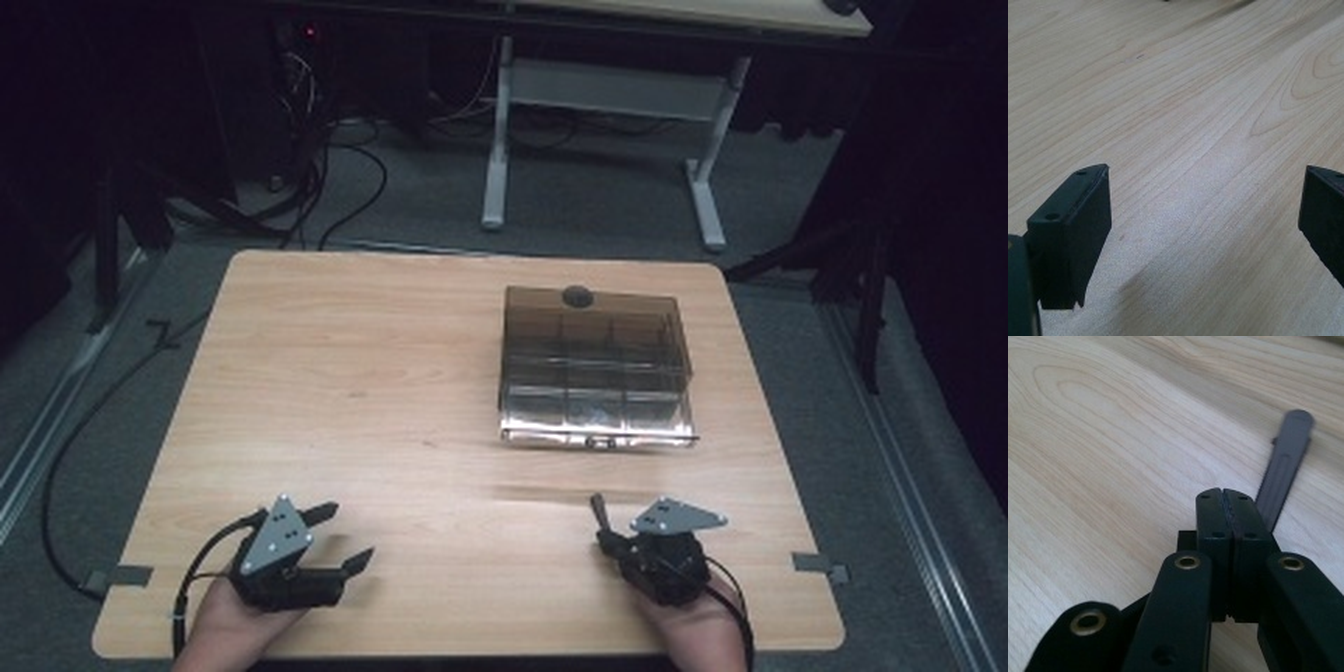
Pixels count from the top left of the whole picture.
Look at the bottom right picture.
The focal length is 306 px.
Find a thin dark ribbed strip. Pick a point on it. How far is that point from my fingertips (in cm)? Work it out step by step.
Where the fingertips would meet: pixel (1220, 521), depth ≈ 11.2 cm
Thin dark ribbed strip: pixel (1284, 465), depth ≈ 12.1 cm
Forward = object depth - fingertip depth = 12.1 - 11.2 = 0.9 cm
Right of the fingertips ≈ 2.6 cm
Down from the fingertips ≈ -2.2 cm
Distance = sqrt(forward^2 + right^2 + down^2) = sqrt(0.9^2 + 2.6^2 + (-2.2)^2) = 3.5 cm
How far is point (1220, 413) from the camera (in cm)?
14.0
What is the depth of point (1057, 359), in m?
0.169
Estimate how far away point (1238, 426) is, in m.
0.135
